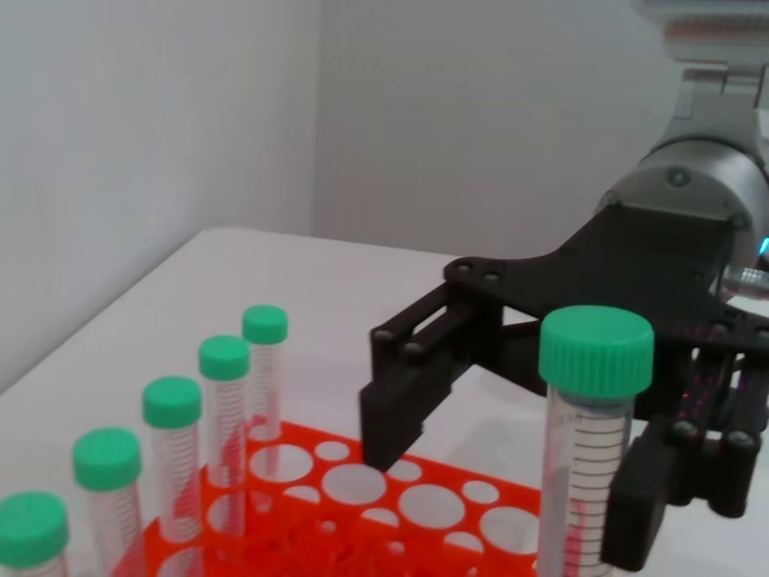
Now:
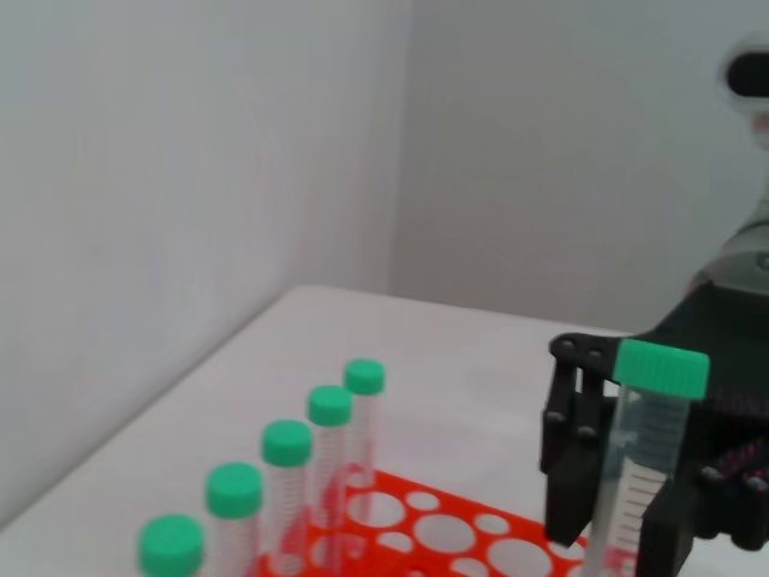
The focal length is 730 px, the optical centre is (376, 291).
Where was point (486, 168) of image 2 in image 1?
[405, 99]
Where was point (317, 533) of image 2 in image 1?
[217, 492]
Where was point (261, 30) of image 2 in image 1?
out of view
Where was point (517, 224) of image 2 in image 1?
[439, 157]
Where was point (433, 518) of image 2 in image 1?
[343, 468]
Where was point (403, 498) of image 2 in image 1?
[311, 449]
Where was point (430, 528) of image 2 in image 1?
[340, 479]
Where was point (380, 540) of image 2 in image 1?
[287, 494]
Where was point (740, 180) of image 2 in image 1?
[657, 108]
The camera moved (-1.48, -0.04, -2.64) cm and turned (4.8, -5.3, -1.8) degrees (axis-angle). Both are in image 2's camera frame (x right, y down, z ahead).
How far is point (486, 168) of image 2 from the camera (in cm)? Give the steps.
Same point in image 1: (405, 99)
Lens distortion: small
With the camera's turn undone = (405, 99) rotated by (-4.8, 5.3, 1.8) degrees = (477, 164)
Shift in x = 477 - 486 = -9 px, too small to triangulate
Estimated depth: about 110.1 cm
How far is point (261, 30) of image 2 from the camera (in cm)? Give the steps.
Same point in image 1: out of view, so can't triangulate
Estimated depth: about 62.7 cm
